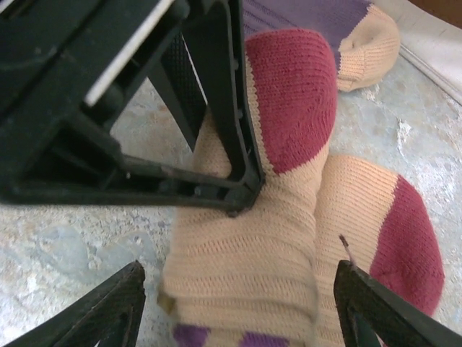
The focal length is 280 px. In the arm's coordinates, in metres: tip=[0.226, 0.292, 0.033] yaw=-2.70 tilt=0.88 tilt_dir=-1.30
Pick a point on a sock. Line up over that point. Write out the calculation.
Sock: pixel (362, 34)
Going straight down, the gripper lands at: (239, 277)
Error right in the picture ≈ 0.080 m
Error up in the picture ≈ 0.141 m
Picture right, in the arm's axes = (cos(yaw), sin(yaw)) = (cos(-2.70), sin(-2.70)) = (-0.904, -0.427)
Picture up, in the arm's axes = (-sin(yaw), cos(yaw)) = (0.427, -0.904)
Move = error right * picture right + error up * picture up = 0.080 * (-0.904, -0.427) + 0.141 * (0.427, -0.904) = (-0.012, -0.162) m
Goal = tip + move = (0.226, 0.292) + (-0.012, -0.162) = (0.214, 0.130) m
Distance to move = sqrt((-0.012)^2 + (-0.162)^2) = 0.162 m
Already lined up (within 0.02 m)? 0.162 >= 0.02, so no
